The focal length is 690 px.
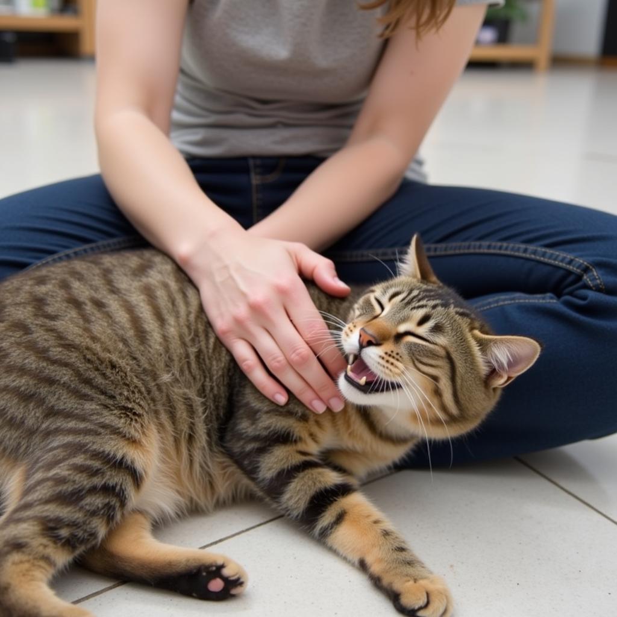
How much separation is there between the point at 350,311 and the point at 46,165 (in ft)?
7.00

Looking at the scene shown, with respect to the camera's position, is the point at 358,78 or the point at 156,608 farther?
the point at 358,78

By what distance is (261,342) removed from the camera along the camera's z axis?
1.15 meters

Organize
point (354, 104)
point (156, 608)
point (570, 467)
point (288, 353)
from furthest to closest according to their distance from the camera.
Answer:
1. point (354, 104)
2. point (570, 467)
3. point (288, 353)
4. point (156, 608)

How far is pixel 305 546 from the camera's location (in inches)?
42.8

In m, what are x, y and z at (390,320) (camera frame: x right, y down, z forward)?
(0.14, 0.02, 1.16)

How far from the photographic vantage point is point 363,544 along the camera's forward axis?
103cm

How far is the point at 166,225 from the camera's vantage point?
1.28m

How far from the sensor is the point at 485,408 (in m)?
1.16

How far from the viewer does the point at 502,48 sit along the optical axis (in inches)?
294

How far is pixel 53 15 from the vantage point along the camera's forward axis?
22.6 ft

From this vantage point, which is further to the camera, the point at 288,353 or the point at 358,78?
the point at 358,78

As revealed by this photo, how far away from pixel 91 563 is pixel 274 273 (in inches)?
20.7

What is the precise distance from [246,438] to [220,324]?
0.65 feet

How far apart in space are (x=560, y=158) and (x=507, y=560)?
2816 millimetres

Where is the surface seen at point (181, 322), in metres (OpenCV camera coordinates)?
(-0.22, 0.02, 1.21)

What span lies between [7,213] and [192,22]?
564mm

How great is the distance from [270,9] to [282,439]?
0.89 m

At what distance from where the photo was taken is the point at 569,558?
3.55ft

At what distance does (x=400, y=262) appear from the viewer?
1.44 meters

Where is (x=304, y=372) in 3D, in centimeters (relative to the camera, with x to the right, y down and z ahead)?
(-1, 11, 114)

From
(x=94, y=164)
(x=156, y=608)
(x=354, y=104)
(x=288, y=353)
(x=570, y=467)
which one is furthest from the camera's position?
(x=94, y=164)

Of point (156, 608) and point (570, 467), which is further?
point (570, 467)
